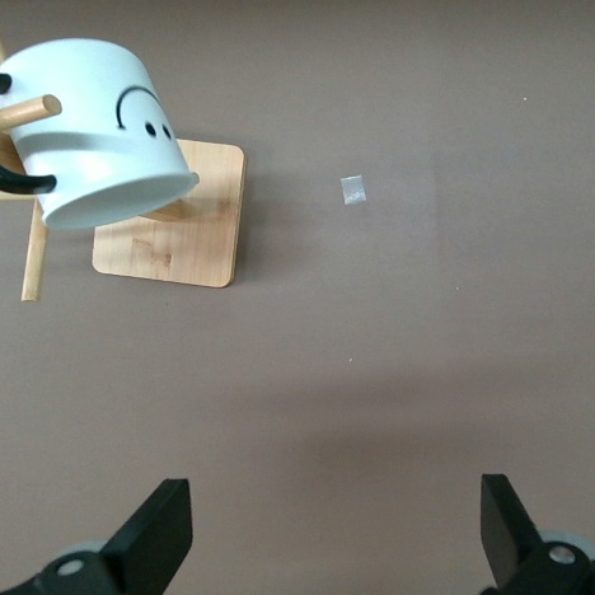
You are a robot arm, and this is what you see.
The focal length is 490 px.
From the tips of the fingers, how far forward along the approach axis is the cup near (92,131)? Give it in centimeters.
12.5 cm

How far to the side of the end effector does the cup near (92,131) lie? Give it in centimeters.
14.7 cm to the left

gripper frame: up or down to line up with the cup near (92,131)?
up

